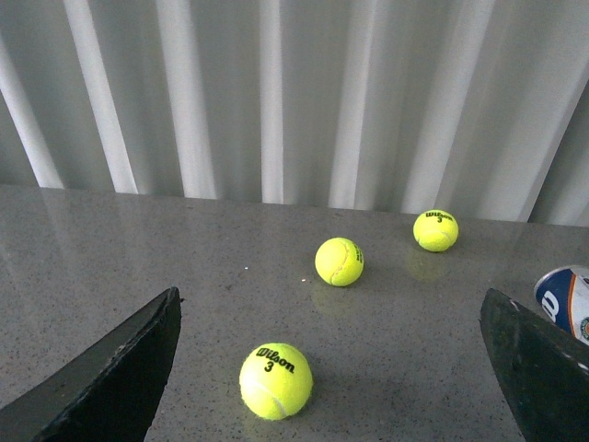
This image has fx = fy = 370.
How far is the can located at 561,290 from the end effector fingertips? Use inches. Digits only.
Answer: 17.0
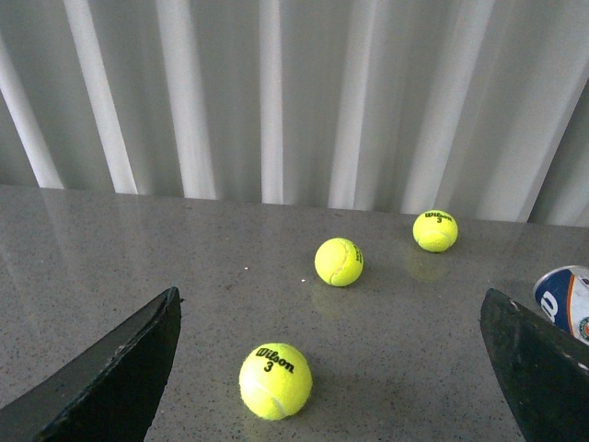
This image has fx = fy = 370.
How far is the can located at 561,292 from the end effector fingertips? Use inches. Digits only.
Answer: 17.6
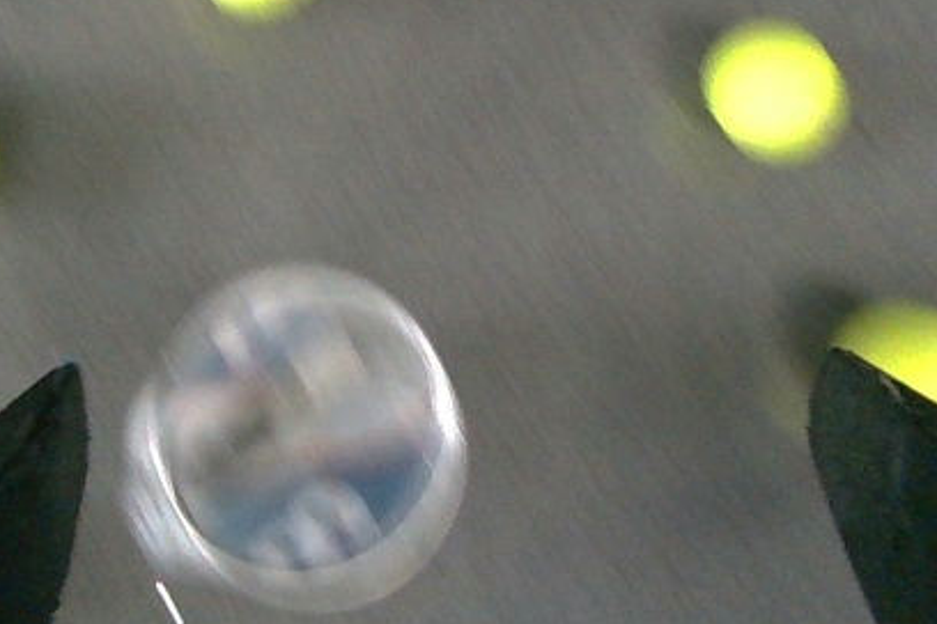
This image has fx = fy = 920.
How far is the yellow-green ball located at 775,90 from the end effector fingertips? Use inches. Digits only.
Answer: 17.3
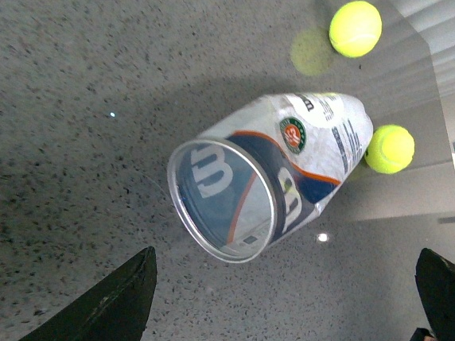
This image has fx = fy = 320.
How far is the can located at 260,174 from the end effector fingertips? Use inches. Digits only.
Answer: 2.6
